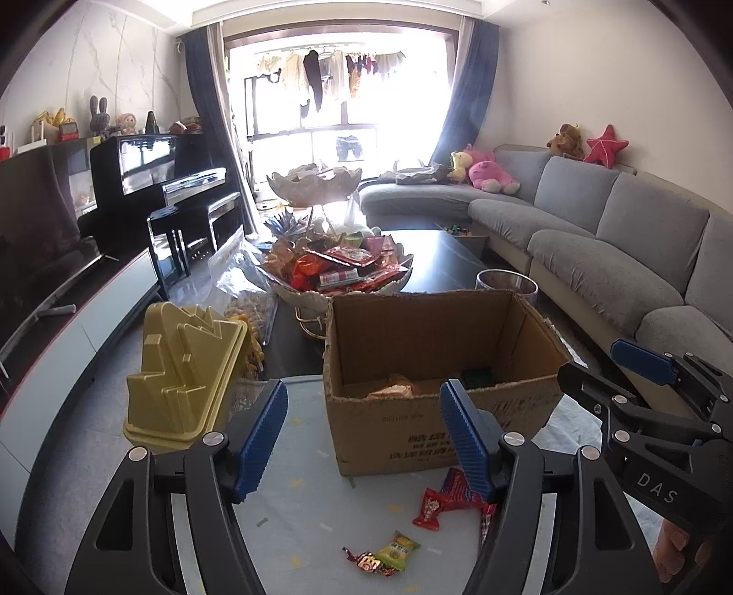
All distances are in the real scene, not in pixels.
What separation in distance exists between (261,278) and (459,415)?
0.526m

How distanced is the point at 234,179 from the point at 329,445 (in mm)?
2528

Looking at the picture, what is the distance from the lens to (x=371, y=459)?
0.827 feet

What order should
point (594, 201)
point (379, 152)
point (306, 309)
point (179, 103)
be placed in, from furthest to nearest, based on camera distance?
point (379, 152) > point (179, 103) > point (594, 201) > point (306, 309)

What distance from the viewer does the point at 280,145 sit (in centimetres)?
339.6

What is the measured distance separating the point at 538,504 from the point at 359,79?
3.669m

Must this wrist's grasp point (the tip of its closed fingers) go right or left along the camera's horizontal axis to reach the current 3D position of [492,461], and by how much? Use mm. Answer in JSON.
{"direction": "right", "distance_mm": 37}

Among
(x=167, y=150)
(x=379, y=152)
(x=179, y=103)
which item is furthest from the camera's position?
(x=379, y=152)

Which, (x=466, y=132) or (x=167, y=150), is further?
(x=466, y=132)

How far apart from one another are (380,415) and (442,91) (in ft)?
12.820

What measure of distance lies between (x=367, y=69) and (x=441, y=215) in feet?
7.363

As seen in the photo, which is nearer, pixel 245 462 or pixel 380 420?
pixel 245 462

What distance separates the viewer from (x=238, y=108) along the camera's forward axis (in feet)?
9.550

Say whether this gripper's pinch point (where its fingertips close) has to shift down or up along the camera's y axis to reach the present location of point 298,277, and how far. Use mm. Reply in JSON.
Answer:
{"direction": "up", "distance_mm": 95}

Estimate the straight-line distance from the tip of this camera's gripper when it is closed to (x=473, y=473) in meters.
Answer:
0.070

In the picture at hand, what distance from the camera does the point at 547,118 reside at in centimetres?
159.3

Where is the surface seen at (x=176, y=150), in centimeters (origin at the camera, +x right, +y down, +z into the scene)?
(-154.4, -133.5, 166.8)

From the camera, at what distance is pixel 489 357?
14.85 inches

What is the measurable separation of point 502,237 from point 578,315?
66.1 cm

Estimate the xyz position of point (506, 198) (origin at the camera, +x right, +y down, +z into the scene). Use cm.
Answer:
(107.6, -84.7, 180.2)

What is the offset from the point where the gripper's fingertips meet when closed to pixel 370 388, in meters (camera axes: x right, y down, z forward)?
(0.010, 0.072, 0.251)

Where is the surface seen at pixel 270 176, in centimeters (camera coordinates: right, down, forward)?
(-17.9, -26.1, 48.0)

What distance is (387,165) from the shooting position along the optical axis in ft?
12.016

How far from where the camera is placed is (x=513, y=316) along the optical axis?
12.71 inches

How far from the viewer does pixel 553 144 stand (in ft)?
4.938

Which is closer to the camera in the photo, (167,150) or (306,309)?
(306,309)

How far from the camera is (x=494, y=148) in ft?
7.657
